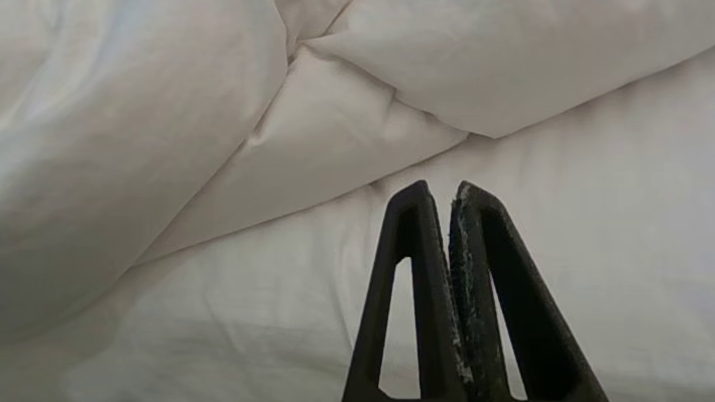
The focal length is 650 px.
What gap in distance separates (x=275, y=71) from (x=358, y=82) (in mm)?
53

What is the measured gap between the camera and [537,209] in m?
0.409

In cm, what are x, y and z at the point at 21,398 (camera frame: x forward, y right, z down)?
(43.6, -21.9, 13.0)

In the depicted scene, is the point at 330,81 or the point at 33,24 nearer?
the point at 33,24

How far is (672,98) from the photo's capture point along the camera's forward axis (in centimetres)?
47.4

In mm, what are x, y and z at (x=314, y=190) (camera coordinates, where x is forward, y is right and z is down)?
(409, -26, -6)

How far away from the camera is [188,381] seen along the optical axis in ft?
1.330

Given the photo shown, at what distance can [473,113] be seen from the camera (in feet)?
1.396

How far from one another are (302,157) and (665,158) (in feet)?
0.798

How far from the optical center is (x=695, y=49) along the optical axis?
0.473 m

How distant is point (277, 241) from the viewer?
0.407 metres

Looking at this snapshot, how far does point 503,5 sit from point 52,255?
286 millimetres

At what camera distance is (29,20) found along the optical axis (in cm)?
32.9

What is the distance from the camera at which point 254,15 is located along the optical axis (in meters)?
0.372

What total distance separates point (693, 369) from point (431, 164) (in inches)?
8.02

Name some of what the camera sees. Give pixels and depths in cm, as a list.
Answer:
- duvet [56,97]: 31.1 cm

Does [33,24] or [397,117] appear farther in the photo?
[397,117]
